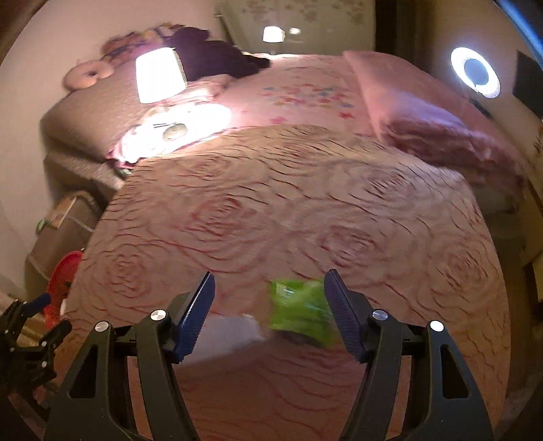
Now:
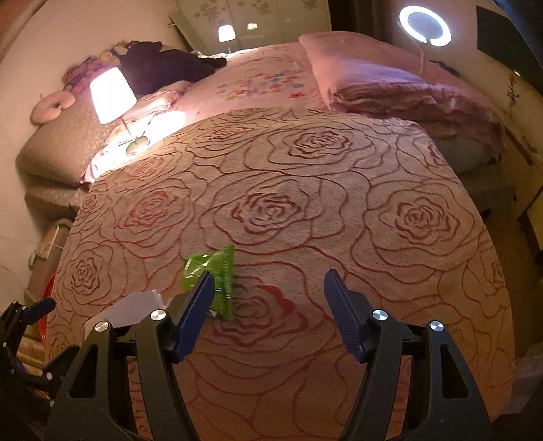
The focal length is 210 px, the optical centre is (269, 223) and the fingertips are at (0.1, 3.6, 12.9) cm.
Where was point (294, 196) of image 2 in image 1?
[374, 235]
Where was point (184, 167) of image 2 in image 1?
[258, 177]
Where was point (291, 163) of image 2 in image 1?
[369, 200]
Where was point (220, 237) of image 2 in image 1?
[307, 264]
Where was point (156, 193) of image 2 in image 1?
[226, 199]
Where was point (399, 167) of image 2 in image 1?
[450, 220]
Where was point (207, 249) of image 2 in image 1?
[295, 275]
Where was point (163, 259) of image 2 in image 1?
[242, 277]
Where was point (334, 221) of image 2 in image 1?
[405, 264]
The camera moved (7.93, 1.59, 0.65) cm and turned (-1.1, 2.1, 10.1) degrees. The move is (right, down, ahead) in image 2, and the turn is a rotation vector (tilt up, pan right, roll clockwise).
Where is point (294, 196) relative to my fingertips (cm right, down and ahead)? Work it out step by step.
In image 1: (374, 235)
Lens distortion: too large to triangulate
Estimated depth ≈ 19.8 cm
Right of the camera = (x - centre x) × depth / focal length = (294 - 269) × 19.8 / 210 = 2.4 cm
Down from the camera = (y - centre y) × depth / focal length = (196 - 223) × 19.8 / 210 = -2.5 cm
From the fingertips = (right, down, depth) - fingertips = (2.4, -2.5, 19.8) - (0.1, 3.6, 12.9) = (2.3, -6.1, 6.9) cm
Between the fingers? no
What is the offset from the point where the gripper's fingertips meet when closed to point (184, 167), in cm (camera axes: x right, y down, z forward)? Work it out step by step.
In image 1: (258, 177)
Lens distortion: too large to triangulate
Estimated depth ≈ 25.8 cm
Right of the camera ≈ -11.4 cm
Down from the camera ≈ -7.6 cm
From the fingertips = (right, down, depth) - fingertips = (-11.4, -7.6, 25.8) - (0.1, 3.6, 12.9) = (-11.5, -11.2, 12.9) cm
Between the fingers? no
